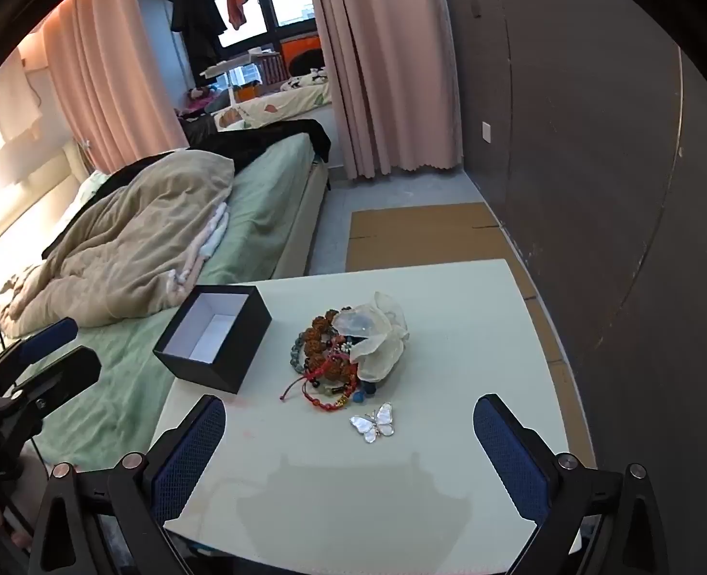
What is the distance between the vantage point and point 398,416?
250mm

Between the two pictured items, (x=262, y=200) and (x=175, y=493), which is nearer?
(x=175, y=493)

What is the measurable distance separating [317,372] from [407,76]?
157.2 cm

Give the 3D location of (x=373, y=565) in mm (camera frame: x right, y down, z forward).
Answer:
(17, 211, 152)

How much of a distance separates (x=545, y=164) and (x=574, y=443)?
0.773 m

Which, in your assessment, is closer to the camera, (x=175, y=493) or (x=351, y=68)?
(x=175, y=493)

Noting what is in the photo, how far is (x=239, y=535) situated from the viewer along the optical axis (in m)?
0.178

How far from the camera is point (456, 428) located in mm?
229

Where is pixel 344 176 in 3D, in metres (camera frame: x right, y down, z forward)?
(-0.053, -0.674, 1.722)

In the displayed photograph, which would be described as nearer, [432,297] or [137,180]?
[432,297]

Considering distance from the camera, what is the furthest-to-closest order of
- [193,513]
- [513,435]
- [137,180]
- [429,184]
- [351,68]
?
[429,184], [351,68], [137,180], [193,513], [513,435]

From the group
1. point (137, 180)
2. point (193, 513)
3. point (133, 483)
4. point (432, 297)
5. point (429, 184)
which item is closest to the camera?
point (133, 483)

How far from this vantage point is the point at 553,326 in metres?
0.756

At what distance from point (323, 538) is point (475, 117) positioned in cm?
160.8

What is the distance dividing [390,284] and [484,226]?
3.246 ft

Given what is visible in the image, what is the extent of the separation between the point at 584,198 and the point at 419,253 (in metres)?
0.666

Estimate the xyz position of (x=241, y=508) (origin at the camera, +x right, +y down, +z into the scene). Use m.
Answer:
(-0.101, 0.196, 0.198)

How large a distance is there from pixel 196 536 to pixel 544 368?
1.236 feet

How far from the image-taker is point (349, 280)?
0.402m

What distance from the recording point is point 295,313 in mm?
372

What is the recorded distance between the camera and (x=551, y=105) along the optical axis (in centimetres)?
56.9

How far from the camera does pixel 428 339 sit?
30.6 cm

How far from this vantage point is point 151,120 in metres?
1.364
